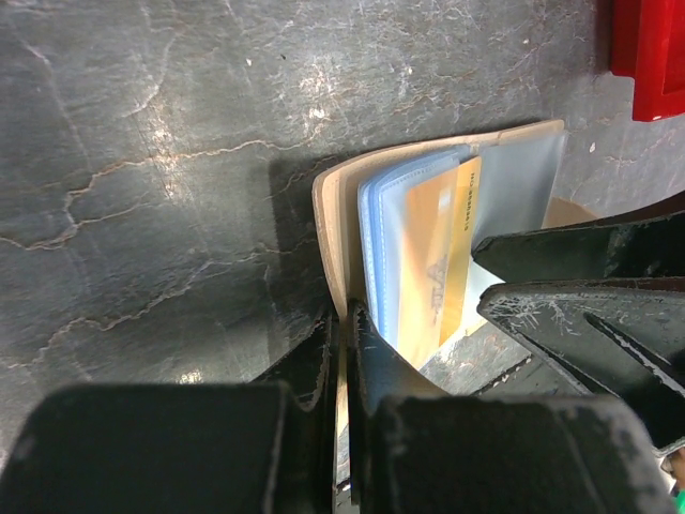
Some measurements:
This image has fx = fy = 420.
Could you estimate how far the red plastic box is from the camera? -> Approx. 18.4 cm
